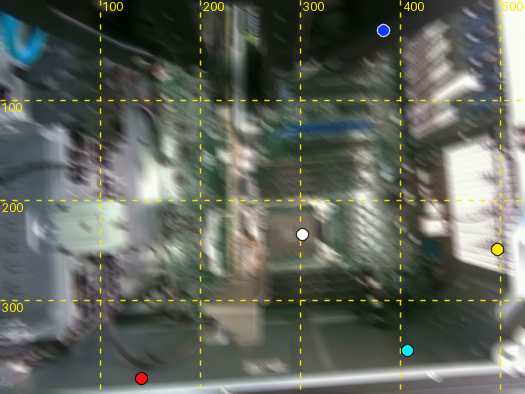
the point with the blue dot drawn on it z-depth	81 millimeters
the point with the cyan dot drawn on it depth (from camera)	249 millimeters
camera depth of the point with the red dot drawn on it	237 millimeters
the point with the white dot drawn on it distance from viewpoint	365 millimeters
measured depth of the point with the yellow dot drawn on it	264 millimeters
